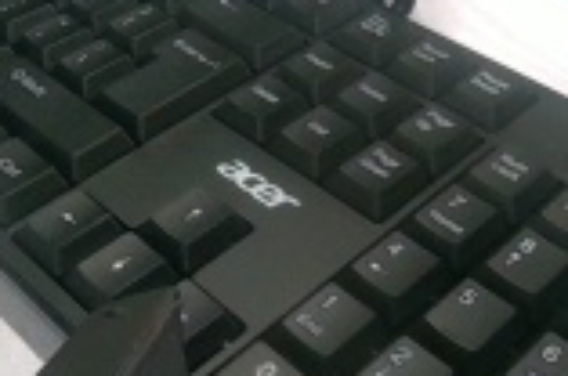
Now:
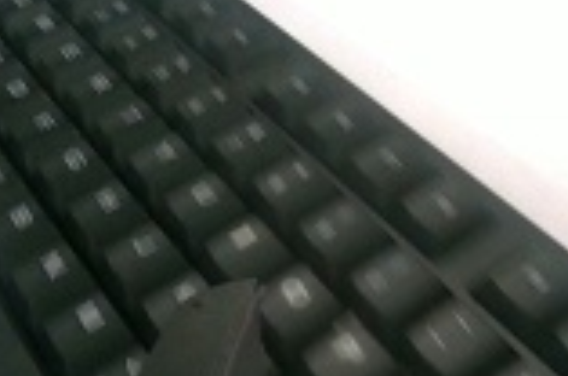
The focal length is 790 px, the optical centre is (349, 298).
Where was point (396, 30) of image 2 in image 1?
out of view
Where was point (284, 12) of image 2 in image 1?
out of view
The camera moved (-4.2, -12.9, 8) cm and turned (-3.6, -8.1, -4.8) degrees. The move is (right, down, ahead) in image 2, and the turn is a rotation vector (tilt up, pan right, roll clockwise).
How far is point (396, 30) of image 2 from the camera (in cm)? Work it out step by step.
Match in image 1: out of view, so can't triangulate
Estimated depth ≈ 25.5 cm
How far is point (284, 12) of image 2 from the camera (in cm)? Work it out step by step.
Match in image 1: out of view, so can't triangulate
Estimated depth ≈ 26.5 cm
